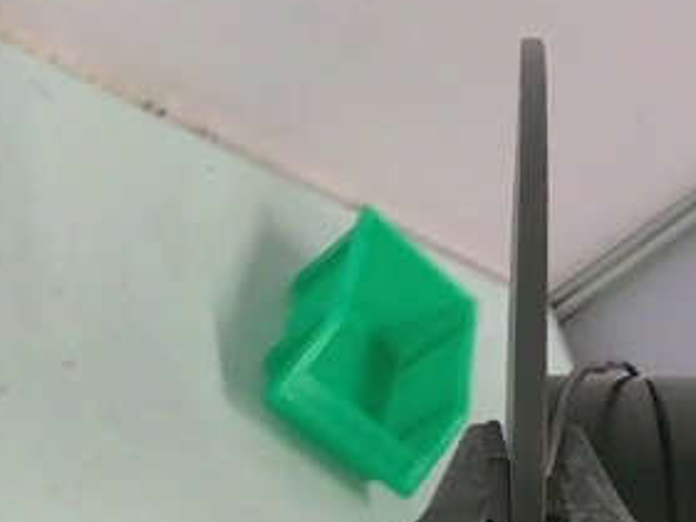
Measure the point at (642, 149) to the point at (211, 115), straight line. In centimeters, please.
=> Approx. 40.7 centimeters
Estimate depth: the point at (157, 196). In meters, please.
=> Approx. 0.762 meters
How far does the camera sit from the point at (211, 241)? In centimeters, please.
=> Approx. 77.6 centimeters
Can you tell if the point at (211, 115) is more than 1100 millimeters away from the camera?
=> No
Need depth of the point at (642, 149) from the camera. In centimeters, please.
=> Approx. 99.7 centimeters
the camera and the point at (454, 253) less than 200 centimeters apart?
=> Yes
